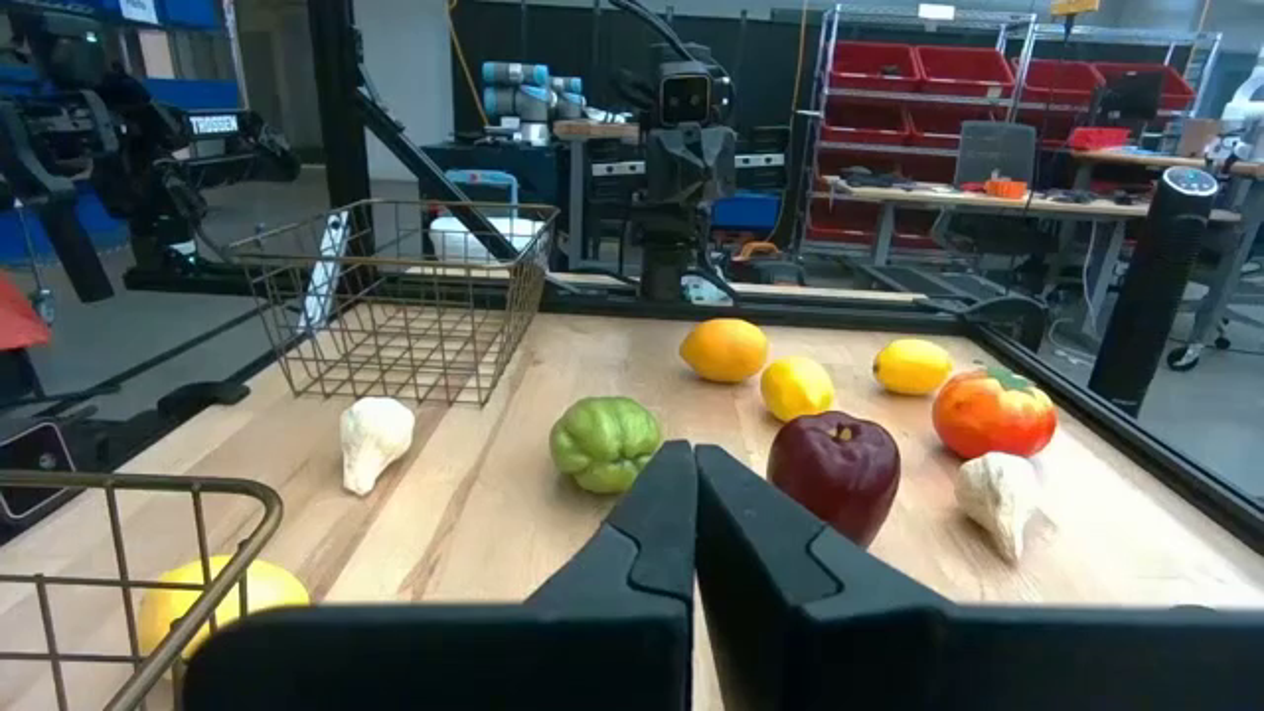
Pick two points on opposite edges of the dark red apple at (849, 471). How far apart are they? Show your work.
Physical span ≈ 6.6 cm
Edge pixels: (785, 425), (891, 501)
Span in pixels = √((891 - 785)² + (501 - 425)²) = 130 px
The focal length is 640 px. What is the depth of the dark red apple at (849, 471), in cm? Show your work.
Distance from the camera = focal length × physical span / span in pixels = 640 × 6.6 / 130 = 32.5 cm
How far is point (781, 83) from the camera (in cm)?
392.9
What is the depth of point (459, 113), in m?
3.90
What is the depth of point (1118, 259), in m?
3.49
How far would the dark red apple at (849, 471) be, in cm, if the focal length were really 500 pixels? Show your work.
Distance from the camera = focal length × physical span / span in pixels = 500 × 6.6 / 130 = 25.4 cm
